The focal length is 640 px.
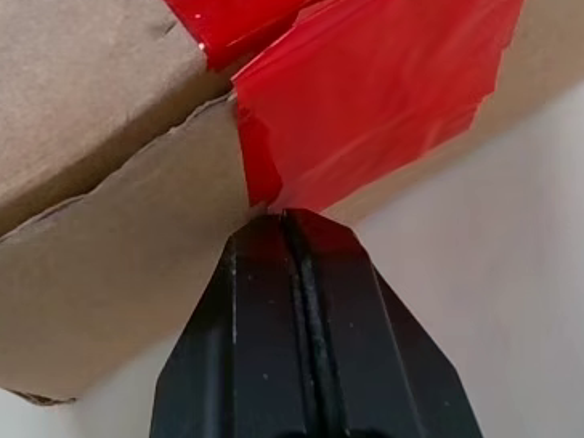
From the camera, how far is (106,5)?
0.244ft

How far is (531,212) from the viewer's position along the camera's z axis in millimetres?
121

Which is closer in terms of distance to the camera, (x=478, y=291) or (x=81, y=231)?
(x=81, y=231)

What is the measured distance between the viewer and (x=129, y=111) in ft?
0.216

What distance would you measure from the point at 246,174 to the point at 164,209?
1.1cm

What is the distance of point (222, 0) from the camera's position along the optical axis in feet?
0.226

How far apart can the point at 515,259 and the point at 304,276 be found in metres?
0.060

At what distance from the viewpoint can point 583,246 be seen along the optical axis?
0.117m

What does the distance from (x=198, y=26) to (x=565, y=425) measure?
0.085 m

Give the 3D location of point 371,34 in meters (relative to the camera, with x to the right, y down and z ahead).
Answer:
(0.009, -0.021, 0.071)

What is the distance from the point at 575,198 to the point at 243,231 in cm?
7.0

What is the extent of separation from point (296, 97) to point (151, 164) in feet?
0.060

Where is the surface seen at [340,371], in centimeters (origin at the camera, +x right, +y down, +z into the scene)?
(0.5, 1.4, 6.2)

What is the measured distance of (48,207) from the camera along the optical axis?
66 mm

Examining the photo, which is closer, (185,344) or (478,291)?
(185,344)

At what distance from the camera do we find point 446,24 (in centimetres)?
7.7

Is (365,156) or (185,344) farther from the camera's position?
(365,156)

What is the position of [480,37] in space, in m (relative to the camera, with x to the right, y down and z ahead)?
(0.024, -0.024, 0.083)

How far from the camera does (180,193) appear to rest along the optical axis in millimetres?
75

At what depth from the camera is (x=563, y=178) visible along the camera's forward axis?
12.3 cm

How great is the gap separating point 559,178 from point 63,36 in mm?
93
